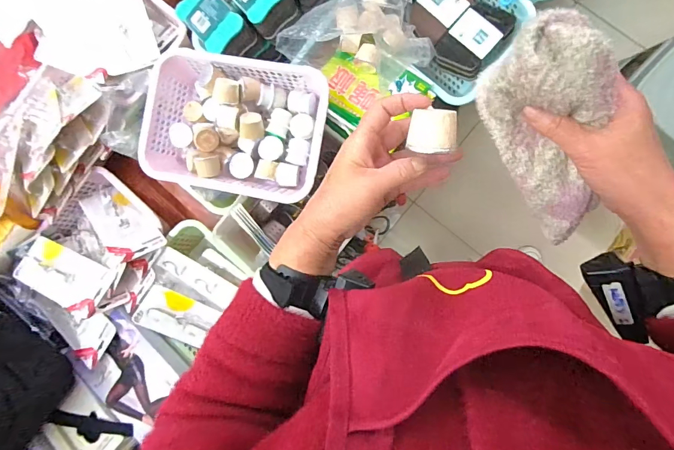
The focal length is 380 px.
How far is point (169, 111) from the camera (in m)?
0.626
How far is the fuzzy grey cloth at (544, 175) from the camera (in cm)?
31.1
